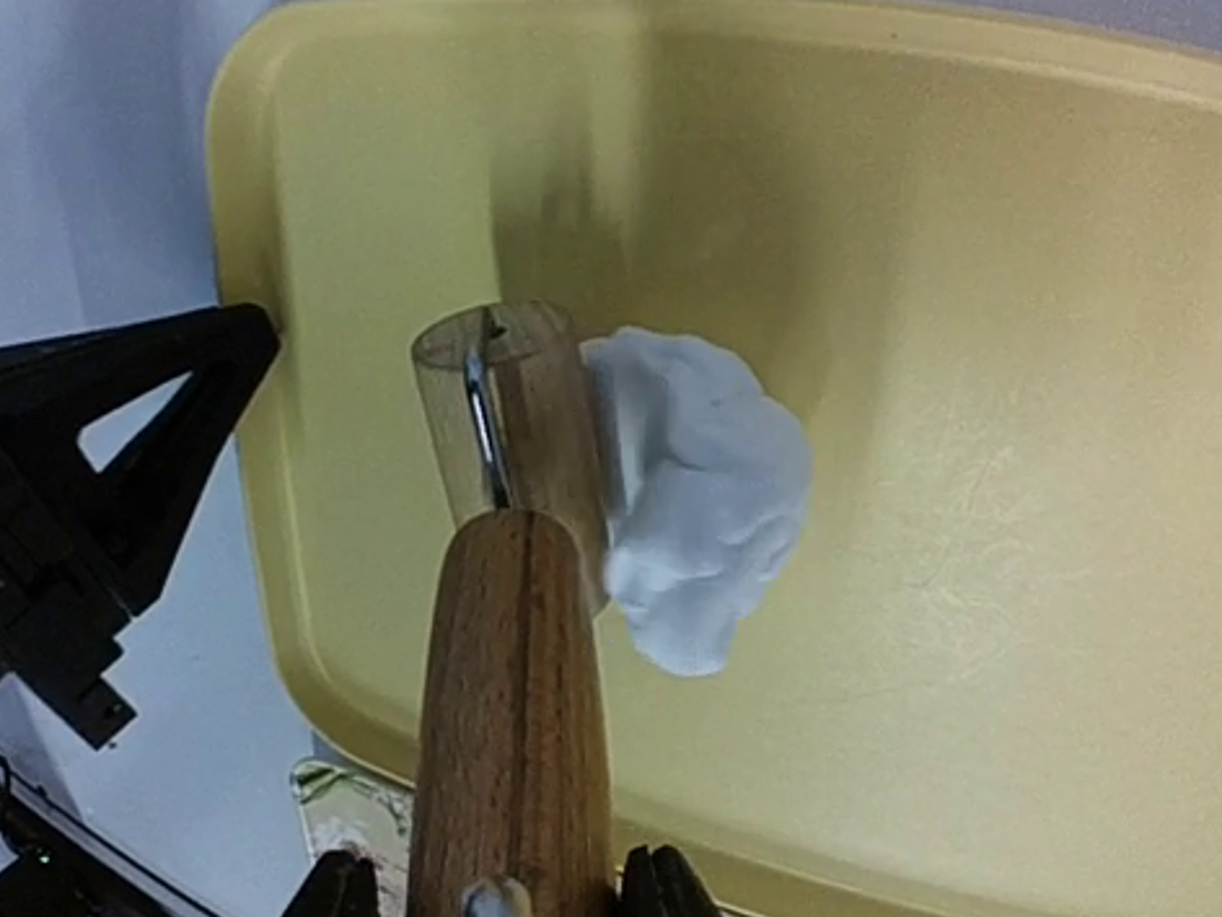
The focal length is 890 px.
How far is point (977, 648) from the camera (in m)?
0.171
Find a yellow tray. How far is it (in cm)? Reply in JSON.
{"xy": [1029, 731], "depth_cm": 17.1}
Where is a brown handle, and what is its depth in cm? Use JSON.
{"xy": [511, 775], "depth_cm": 8.9}
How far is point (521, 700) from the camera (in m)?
0.099
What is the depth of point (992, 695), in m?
0.172
